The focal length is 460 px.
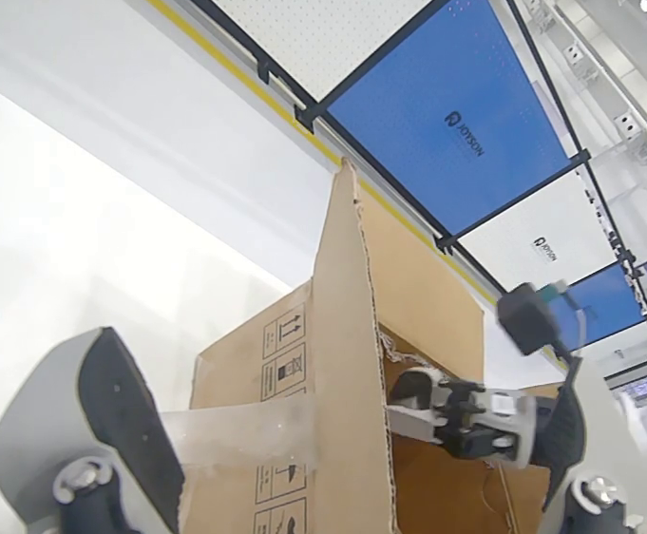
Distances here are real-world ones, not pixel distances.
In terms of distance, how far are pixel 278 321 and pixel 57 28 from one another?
1647mm

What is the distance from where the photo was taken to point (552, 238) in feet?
11.009

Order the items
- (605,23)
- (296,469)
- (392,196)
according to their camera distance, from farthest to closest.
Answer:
(605,23) → (392,196) → (296,469)

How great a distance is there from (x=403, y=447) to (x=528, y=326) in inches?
13.22

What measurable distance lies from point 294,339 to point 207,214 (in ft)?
4.424

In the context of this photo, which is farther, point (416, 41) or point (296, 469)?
point (416, 41)

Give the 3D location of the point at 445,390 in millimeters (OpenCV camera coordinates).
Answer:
(108, 109, 388)

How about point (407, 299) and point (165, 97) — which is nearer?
point (407, 299)

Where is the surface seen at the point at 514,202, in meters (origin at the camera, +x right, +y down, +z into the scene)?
(1.271, -0.425, 3.056)

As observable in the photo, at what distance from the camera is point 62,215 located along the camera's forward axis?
43.3 cm

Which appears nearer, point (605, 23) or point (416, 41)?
point (416, 41)

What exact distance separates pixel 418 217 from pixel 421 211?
5.0 centimetres

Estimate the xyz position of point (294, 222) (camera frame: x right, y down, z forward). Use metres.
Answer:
(-0.119, -0.186, 2.020)

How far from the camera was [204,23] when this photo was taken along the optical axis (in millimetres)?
2309

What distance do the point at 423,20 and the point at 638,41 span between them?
5.991 meters

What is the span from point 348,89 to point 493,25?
2.392 ft

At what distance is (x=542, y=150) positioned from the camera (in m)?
2.743

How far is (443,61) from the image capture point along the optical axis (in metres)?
2.343

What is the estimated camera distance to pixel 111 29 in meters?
1.779

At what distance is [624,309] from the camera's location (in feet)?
13.223

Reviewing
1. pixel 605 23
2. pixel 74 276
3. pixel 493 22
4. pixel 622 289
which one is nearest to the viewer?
pixel 74 276

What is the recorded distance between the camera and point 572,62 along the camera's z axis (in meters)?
6.215

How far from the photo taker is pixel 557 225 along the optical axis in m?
3.249
